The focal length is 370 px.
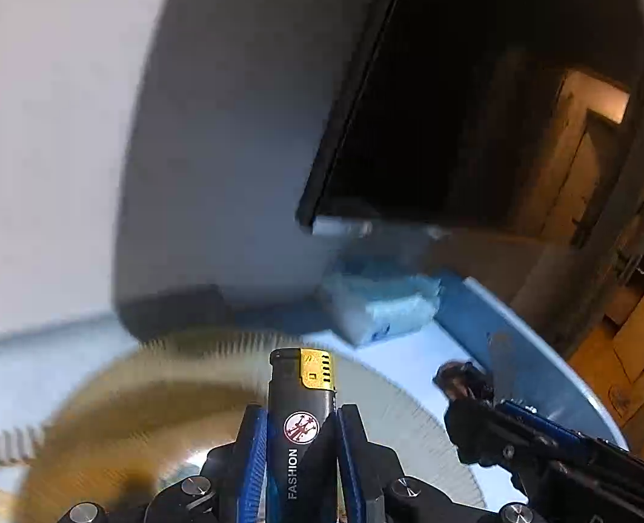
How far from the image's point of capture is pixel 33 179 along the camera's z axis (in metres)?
0.19

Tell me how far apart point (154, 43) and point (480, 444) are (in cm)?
27.8

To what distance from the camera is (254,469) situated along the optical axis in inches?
3.26

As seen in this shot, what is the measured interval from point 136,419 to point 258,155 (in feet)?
0.72

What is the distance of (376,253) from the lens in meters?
0.47

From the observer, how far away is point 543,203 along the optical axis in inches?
17.88

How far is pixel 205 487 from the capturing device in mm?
70

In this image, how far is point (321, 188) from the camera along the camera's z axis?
21.5cm

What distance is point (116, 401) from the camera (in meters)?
0.19

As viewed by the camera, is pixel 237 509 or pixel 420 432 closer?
pixel 237 509

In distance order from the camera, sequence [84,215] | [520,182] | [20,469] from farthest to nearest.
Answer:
[520,182] > [84,215] > [20,469]

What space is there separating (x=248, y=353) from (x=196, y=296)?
10.7 cm

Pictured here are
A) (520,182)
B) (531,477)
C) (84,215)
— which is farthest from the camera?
(520,182)

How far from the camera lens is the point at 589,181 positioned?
0.57 m

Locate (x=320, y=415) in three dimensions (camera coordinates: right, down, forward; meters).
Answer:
(0.000, 0.048, 0.108)

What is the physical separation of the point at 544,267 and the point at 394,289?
0.94 metres

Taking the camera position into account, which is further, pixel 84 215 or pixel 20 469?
pixel 84 215

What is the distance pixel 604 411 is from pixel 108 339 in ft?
1.82

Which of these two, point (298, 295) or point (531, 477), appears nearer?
point (531, 477)

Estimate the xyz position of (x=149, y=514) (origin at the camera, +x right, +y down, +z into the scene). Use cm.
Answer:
(-3.6, 5.2, 5.8)

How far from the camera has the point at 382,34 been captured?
173 mm

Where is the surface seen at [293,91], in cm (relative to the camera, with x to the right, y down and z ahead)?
(-2.1, -13.8, 27.8)
